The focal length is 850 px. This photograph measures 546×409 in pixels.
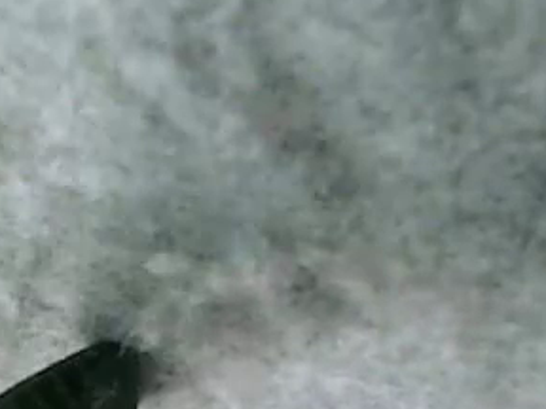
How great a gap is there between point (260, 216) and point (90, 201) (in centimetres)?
1.8

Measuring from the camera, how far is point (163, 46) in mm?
73

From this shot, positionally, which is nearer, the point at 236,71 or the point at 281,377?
the point at 236,71

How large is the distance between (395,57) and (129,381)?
0.054 metres

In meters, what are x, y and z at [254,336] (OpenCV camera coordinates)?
(-0.002, 0.016, 0.101)

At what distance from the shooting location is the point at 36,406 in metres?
0.097

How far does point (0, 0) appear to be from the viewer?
2.76 inches

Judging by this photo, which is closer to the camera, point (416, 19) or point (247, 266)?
point (416, 19)

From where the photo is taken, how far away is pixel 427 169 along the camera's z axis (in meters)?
0.081

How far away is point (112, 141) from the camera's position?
3.17 inches

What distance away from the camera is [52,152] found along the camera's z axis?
0.268 feet

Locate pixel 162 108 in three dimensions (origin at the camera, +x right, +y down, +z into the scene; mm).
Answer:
(-10, -9, 78)

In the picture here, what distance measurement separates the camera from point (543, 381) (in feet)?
0.341

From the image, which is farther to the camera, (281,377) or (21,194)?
(281,377)

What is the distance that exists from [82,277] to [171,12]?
37 mm

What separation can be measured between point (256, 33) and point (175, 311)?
0.128ft

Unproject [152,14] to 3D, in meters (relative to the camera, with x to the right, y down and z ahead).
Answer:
(-0.010, -0.016, 0.071)

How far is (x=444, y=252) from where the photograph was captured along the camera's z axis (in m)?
0.089

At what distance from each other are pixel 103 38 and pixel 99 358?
44 mm

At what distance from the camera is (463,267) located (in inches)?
3.57

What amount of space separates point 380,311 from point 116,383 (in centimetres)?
3.2
